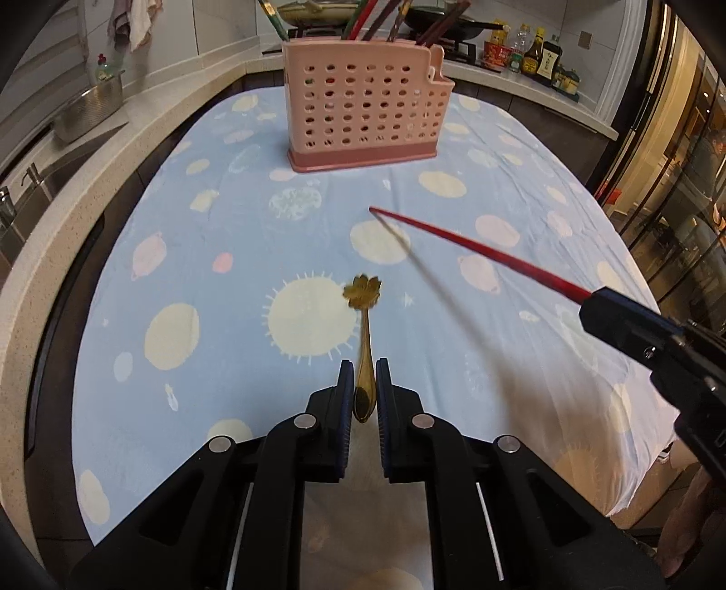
the holder at (363, 104) depth (cm) ... 23
the surface at (365, 282) distance from viewpoint (cm) ... 21
more remote of the gold flower-bowl spoon at (363, 293) and the surface at (474, 75) ... surface at (474, 75)
depth at the surface at (191, 403) (cm) ... 15
viewer distance to the surface at (316, 426) (cm) ... 8
more remote of the surface at (328, 530) and the surface at (477, 174) ... surface at (477, 174)
depth at the surface at (577, 136) (cm) ... 67
